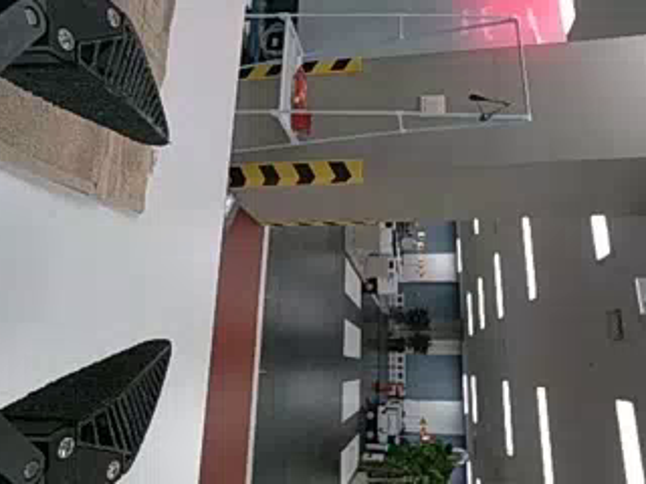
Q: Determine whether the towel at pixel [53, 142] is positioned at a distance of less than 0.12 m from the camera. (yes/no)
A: no
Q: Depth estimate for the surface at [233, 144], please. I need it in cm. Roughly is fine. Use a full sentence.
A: From where the picture was taken, the surface at [233, 144] is about 236 cm away.
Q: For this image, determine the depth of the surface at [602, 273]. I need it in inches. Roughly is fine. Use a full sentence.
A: From where the picture was taken, the surface at [602, 273] is about 147 in away.
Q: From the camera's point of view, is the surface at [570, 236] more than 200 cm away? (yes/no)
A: yes
